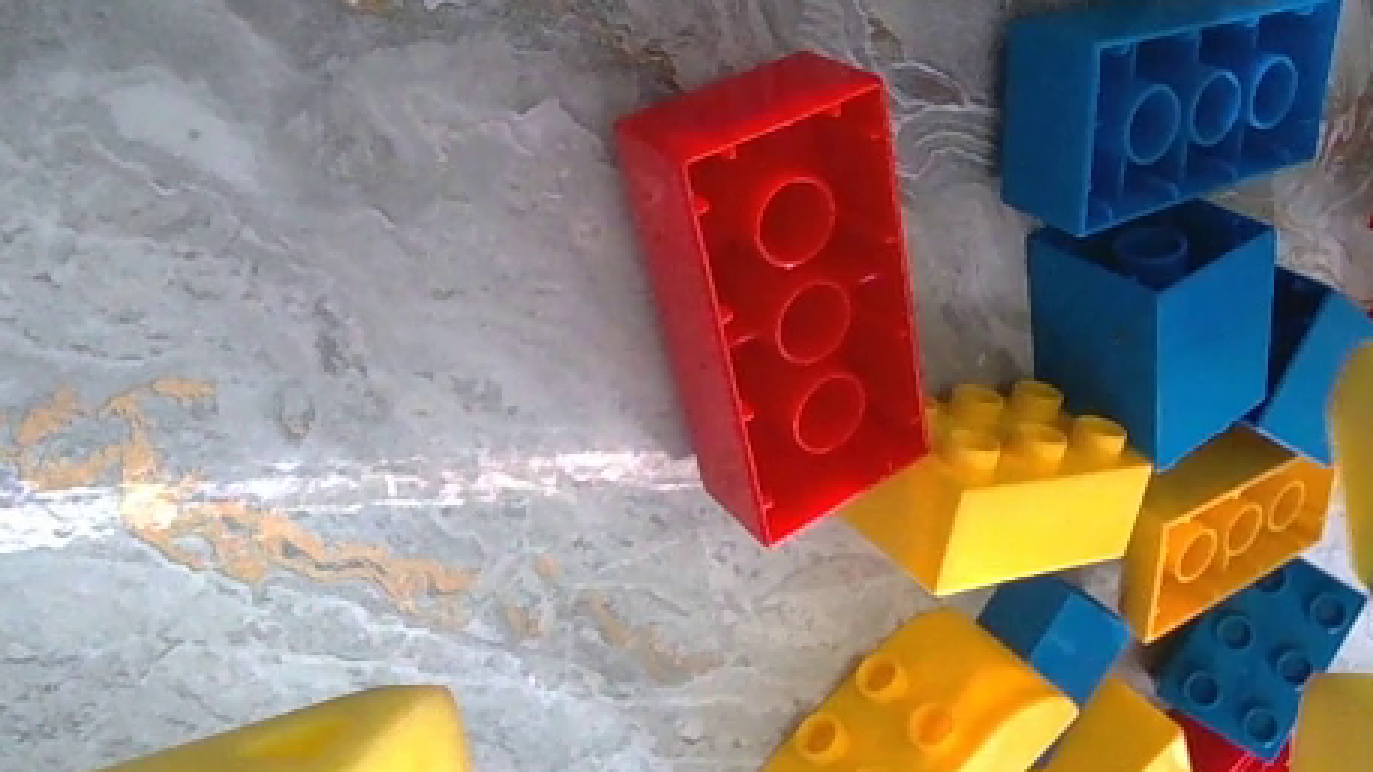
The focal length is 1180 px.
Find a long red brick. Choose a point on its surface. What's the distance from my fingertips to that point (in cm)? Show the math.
Where the fingertips would meet: pixel (872, 745), depth: about 9.3 cm
Long red brick: pixel (785, 286), depth: about 16.3 cm
Forward = object depth - fingertip depth = 16.3 - 9.3 = 7.0 cm
Right of the fingertips: about -1.1 cm
Down from the fingertips: about -3.7 cm
Distance = sqrt(forward^2 + right^2 + down^2) = sqrt(7.0^2 + (-1.1)^2 + (-3.7)^2) = 8.0 cm
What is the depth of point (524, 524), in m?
0.175
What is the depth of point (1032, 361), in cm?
23.2
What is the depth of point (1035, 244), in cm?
21.7
